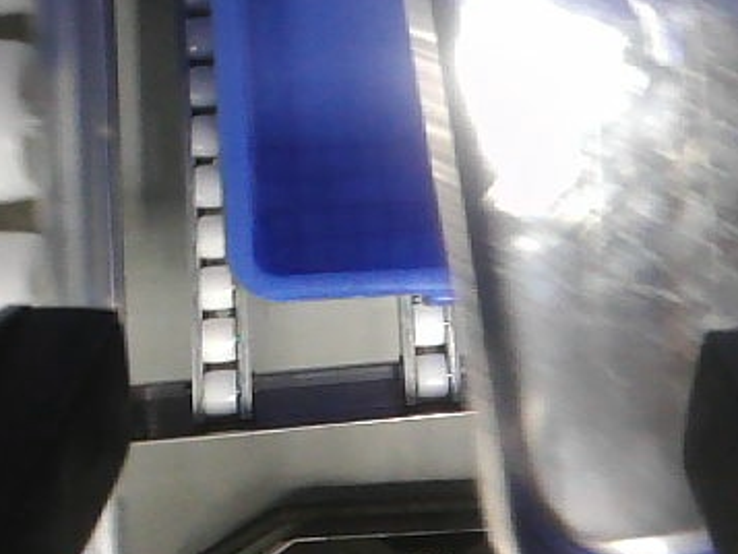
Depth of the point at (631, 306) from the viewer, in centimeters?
Roughly 20.9 cm from the viewpoint.
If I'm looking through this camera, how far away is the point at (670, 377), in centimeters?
Estimated at 20.9 cm.
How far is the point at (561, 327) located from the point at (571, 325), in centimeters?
roughly 0.2 cm
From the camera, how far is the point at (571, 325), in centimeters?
About 20.6 cm from the camera.
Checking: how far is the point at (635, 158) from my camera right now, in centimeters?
21.7 cm, roughly.
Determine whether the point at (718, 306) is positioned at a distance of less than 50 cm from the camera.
Yes.
